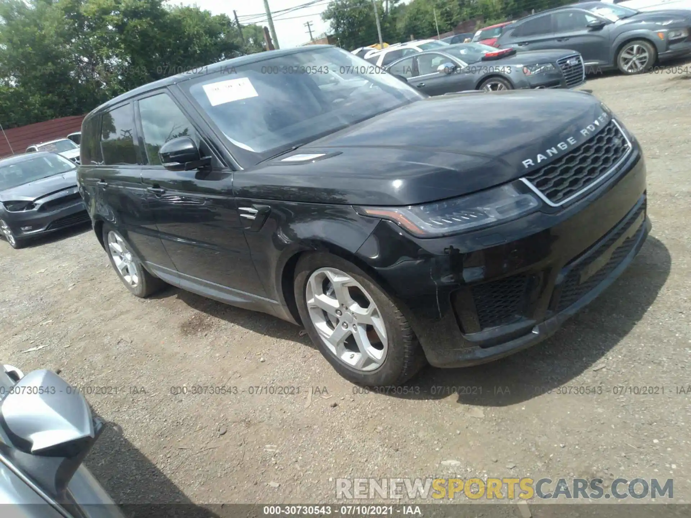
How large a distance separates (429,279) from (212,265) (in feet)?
5.79

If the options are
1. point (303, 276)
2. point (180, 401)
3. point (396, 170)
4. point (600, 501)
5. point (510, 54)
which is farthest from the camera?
point (510, 54)

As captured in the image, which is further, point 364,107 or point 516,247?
point 364,107

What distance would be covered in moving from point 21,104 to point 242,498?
33.3 meters

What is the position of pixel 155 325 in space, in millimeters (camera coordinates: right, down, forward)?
(-1613, 564, 4590)

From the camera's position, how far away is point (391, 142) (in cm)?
279

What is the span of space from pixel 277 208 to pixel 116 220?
232 cm

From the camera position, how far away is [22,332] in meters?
5.22

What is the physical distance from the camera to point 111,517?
1847 mm

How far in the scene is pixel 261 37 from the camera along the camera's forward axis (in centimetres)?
7575

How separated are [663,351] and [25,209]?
929cm

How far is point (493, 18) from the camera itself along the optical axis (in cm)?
3622

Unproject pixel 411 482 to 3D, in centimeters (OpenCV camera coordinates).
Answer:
(29, 98, 236)

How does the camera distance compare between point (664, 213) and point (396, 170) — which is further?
point (664, 213)

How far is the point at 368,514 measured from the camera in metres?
2.28

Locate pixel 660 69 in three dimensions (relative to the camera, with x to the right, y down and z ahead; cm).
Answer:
(618, -372, 1059)

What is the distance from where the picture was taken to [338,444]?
2.68m

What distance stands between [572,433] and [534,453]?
0.20 m

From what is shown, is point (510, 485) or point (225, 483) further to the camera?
point (225, 483)

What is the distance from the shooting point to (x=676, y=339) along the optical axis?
109 inches

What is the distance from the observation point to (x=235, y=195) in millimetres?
3059

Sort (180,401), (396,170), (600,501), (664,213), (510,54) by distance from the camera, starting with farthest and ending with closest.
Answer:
(510,54), (664,213), (180,401), (396,170), (600,501)

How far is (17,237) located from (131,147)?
6.18m
